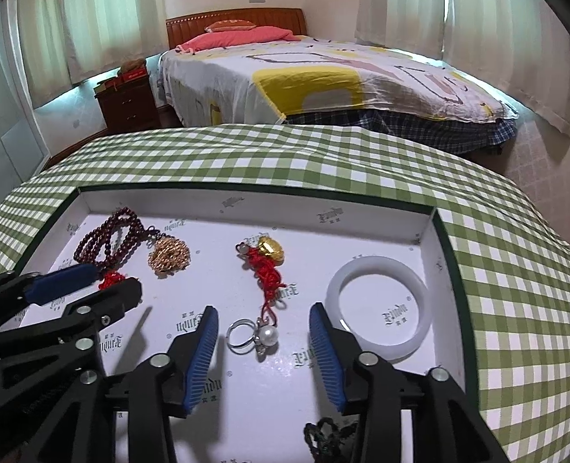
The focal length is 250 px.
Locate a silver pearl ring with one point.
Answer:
[253, 335]

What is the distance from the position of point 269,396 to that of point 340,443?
4.4cm

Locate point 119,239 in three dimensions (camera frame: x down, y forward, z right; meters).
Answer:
(0.004, 0.183, -0.142)

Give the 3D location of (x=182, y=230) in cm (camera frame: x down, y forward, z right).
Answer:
(-0.1, 18.8, -8.1)

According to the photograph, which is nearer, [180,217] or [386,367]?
[386,367]

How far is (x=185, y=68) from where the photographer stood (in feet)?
2.54

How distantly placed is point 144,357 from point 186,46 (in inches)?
83.78

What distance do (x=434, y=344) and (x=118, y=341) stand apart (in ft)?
0.65

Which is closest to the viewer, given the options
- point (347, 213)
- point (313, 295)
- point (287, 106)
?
point (313, 295)

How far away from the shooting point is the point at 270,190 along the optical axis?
0.571 ft

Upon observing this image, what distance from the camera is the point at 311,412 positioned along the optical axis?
100 millimetres

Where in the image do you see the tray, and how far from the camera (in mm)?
(441,256), 140 mm

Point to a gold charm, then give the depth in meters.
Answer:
(271,249), 0.163 meters

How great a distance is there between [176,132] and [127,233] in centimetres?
23.4

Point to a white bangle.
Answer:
[379,312]

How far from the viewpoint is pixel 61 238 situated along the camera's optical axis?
0.17 m

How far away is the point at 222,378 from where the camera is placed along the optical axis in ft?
0.37

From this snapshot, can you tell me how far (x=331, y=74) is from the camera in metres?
0.39

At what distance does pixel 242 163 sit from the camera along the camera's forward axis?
24.5cm

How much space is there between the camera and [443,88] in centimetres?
64.0

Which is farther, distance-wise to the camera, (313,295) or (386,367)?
(313,295)

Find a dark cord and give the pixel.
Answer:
(326, 440)
